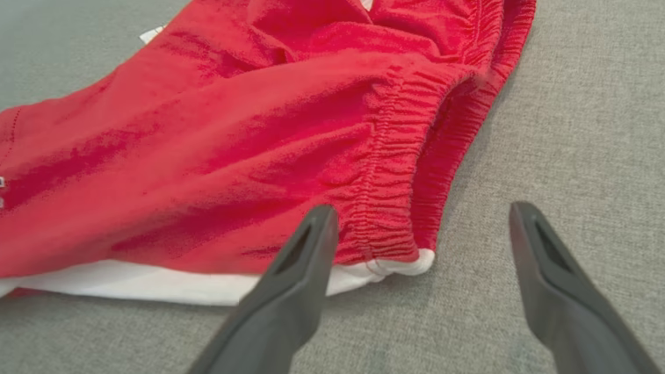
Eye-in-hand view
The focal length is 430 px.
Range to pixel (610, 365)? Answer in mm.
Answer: Approximately 62 mm
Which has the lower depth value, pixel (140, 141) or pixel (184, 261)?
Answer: Pixel (184, 261)
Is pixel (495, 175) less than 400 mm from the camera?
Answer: Yes
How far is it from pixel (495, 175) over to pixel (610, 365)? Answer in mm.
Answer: Approximately 125 mm
